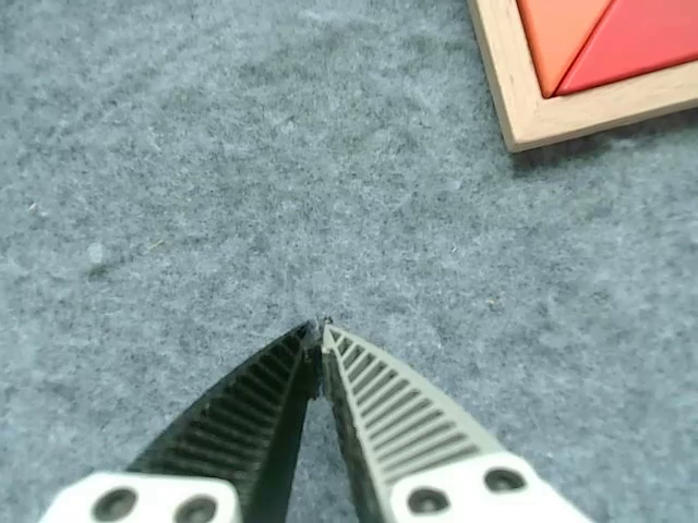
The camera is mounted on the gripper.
Prompt: Tell me how far it is between the point at [133, 368] and the point at [170, 415]. [cm] Use a full sentence.
Response: A straight line from the point at [133, 368] to the point at [170, 415] would be 1.7 cm long.

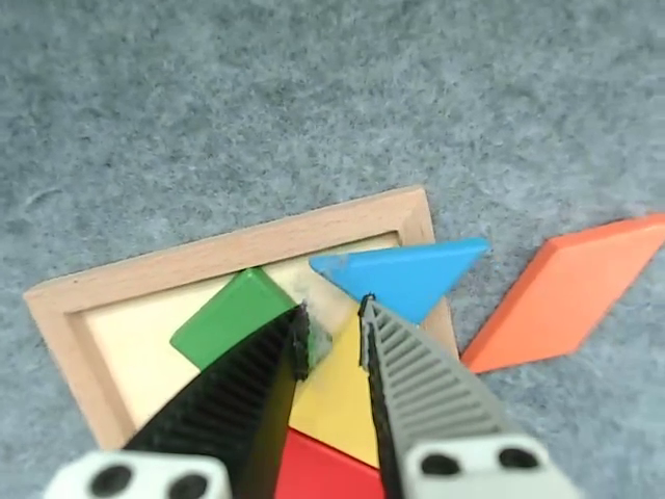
Prompt: Tell me how far it is between the point at [160, 293] and the point at [27, 247]. [cm] Use a full sentence.
Response: A straight line from the point at [160, 293] to the point at [27, 247] would be 4.2 cm long.

